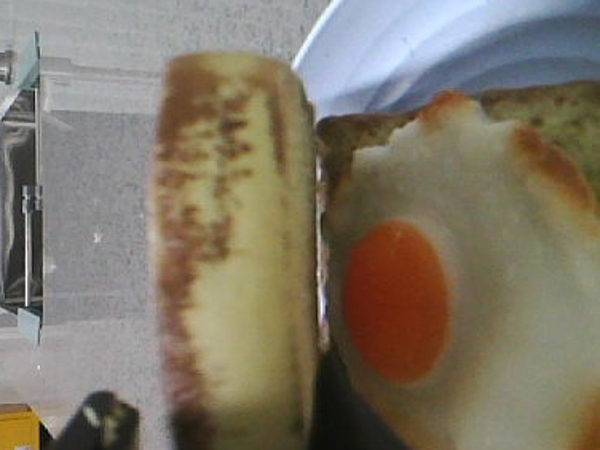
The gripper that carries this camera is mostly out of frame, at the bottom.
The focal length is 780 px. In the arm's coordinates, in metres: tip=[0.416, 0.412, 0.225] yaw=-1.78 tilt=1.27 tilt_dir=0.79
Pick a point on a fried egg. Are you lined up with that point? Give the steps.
Fried egg: at (479, 332)
Where the gripper would land, going straight down: (590, 430)
Offset right in the picture ≈ -0.023 m
Offset up in the picture ≈ 0.018 m
Picture right, in the arm's axes = (cos(yaw), sin(yaw)) = (cos(-1.78), sin(-1.78)) = (-0.208, -0.978)
Picture up, in the arm's axes = (-sin(yaw), cos(yaw)) = (0.978, -0.208)
Move = offset right × picture right + offset up × picture up = -0.023 × (-0.208, -0.978) + 0.018 × (0.978, -0.208) = (0.022, 0.019) m
Target = tip + move = (0.416, 0.412) + (0.022, 0.019) = (0.438, 0.431) m
Length of the move = √(0.022² + 0.019²) = 0.029 m
Lined up (within 0.02 m)? 0.029 ≥ 0.02, so no
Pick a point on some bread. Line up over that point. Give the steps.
Bread: at (235, 332)
Where the gripper would land, going straight down: (590, 430)
Offset right in the picture ≈ 0.017 m, ignoring height (the point only appears left of the landing spot because of the viewpoint)
Offset up in the picture ≈ 0.015 m
Picture right, in the arm's axes = (cos(yaw), sin(yaw)) = (cos(-1.78), sin(-1.78)) = (-0.208, -0.978)
Picture up, in the arm's axes = (-sin(yaw), cos(yaw)) = (0.978, -0.208)
Move = offset right × picture right + offset up × picture up = 0.017 × (-0.208, -0.978) + 0.015 × (0.978, -0.208) = (0.011, -0.020) m
Target = tip + move = (0.416, 0.412) + (0.011, -0.020) = (0.427, 0.392) m
Length of the move = √(0.011² + (-0.020)²) = 0.023 m
Lined up before the move (within 0.02 m)? 0.023 ≥ 0.02, so no
